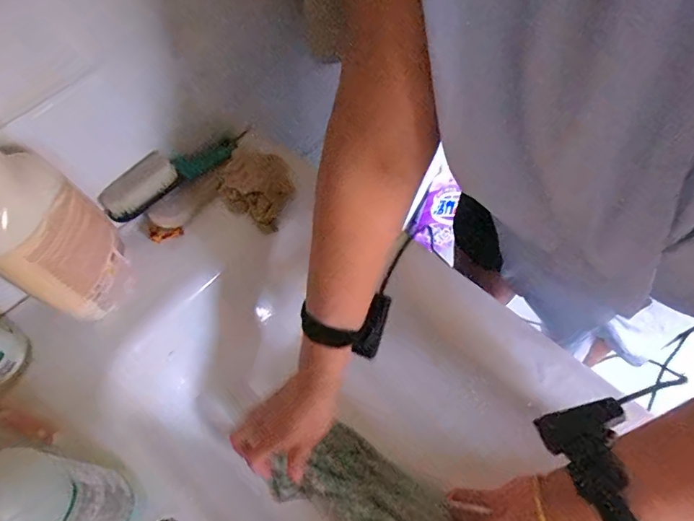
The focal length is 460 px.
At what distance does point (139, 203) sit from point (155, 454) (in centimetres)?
28.6

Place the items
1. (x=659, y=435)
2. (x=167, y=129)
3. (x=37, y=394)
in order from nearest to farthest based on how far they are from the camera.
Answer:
(x=659, y=435)
(x=37, y=394)
(x=167, y=129)

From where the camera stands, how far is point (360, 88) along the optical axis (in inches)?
13.27

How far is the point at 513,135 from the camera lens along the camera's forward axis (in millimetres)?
269

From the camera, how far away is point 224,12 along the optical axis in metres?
0.487

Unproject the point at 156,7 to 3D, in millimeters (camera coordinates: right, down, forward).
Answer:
(-177, -235, 424)

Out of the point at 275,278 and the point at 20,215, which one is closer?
the point at 20,215

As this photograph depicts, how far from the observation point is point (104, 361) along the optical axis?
49.0 cm

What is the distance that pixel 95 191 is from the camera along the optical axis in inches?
20.25

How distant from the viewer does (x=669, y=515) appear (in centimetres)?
30.3

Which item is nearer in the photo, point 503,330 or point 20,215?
point 20,215

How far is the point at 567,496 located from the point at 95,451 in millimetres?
455

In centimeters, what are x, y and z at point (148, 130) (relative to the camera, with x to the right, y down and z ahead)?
(-22.4, -14.7, 51.6)

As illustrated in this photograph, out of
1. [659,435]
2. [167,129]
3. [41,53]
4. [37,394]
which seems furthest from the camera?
[167,129]

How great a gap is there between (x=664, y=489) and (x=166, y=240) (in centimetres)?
52.2

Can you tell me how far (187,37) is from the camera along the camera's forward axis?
47.6 centimetres

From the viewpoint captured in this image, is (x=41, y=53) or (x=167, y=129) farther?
(x=167, y=129)

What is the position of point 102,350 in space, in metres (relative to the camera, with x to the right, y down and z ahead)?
(-0.265, 0.097, 0.494)

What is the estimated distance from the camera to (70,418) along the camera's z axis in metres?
0.467

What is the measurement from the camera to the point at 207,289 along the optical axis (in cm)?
53.9

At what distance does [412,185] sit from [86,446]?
1.401 feet

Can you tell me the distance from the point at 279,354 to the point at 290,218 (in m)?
0.179

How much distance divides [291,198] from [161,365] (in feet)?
0.802
